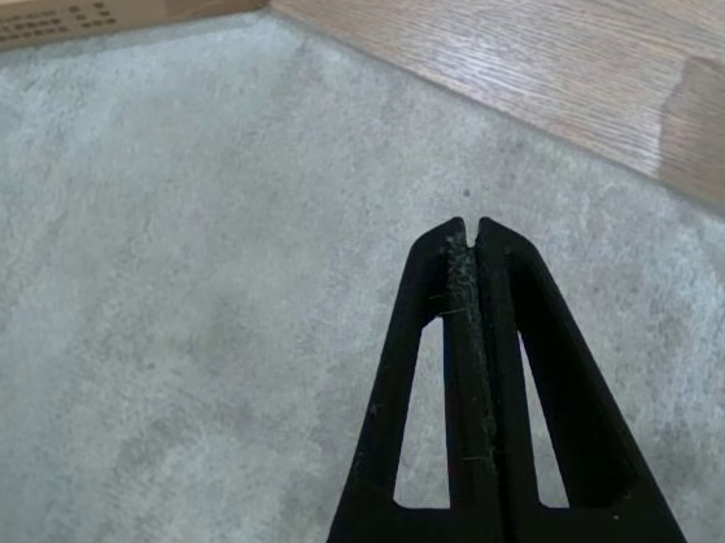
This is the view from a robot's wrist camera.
Give an estimate of the distance between the grey carpet located at (23,359) and the spot at (209,478). I get 19.1 centimeters.
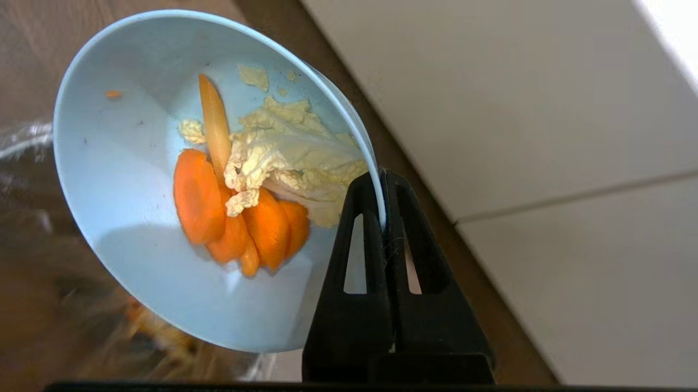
Give an estimate of the distance between the spot at (96,75) and the scraps located at (245,185). I get 6.0 centimeters.
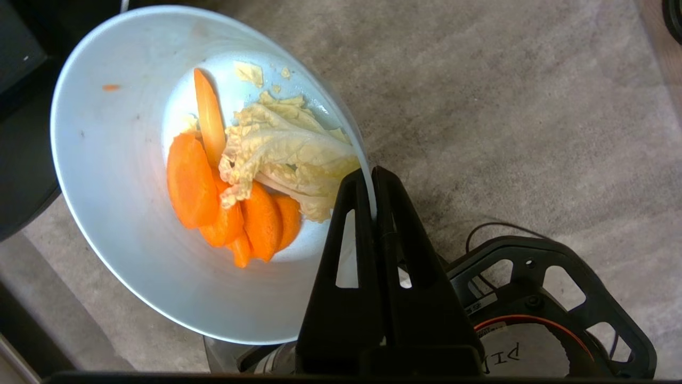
Give an estimate of the distance between the spot at (172,368) and the spot at (575,225). I get 112.6 centimeters.
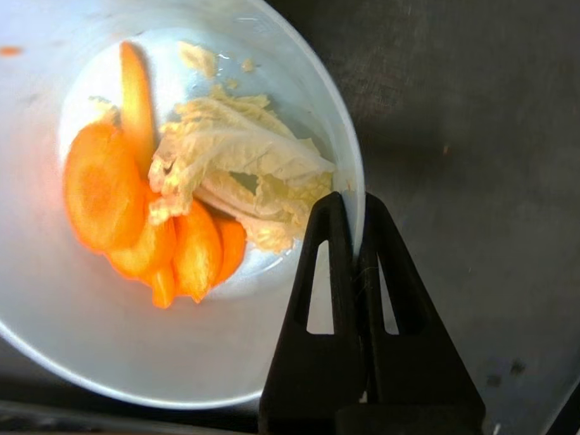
Give an estimate of the distance between the spot at (213,119) and the dish located at (3,182). I get 7.9 centimeters.
